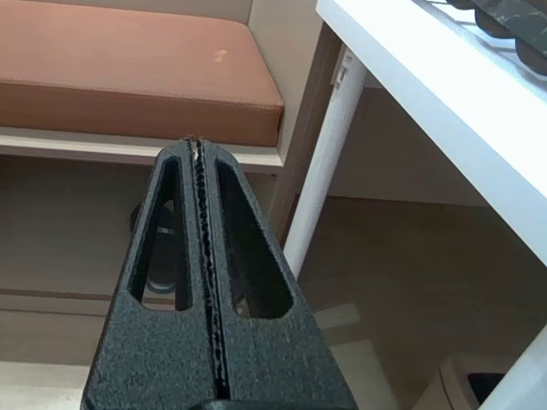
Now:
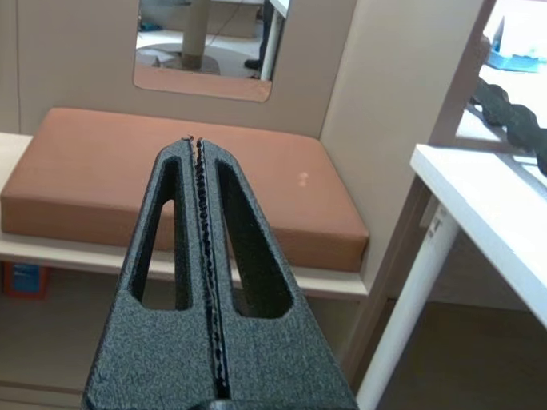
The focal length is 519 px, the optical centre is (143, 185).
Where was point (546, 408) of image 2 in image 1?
[473, 290]
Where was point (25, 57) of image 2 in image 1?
out of view
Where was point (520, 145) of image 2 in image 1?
out of view
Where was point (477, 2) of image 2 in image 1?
out of view
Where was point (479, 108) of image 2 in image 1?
out of view
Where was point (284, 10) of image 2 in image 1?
out of view
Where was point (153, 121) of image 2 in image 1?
[67, 8]
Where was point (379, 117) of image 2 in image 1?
out of view
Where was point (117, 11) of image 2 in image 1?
out of view
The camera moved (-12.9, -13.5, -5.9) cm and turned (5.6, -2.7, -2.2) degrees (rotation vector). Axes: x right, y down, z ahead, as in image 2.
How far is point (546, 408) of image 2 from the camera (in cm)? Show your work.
In image 1: (473, 290)
Lens distortion: too large to triangulate
Depth by eye: about 128.9 cm
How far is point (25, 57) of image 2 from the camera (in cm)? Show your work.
In image 1: out of view, so can't triangulate
Depth by eye: about 127.3 cm
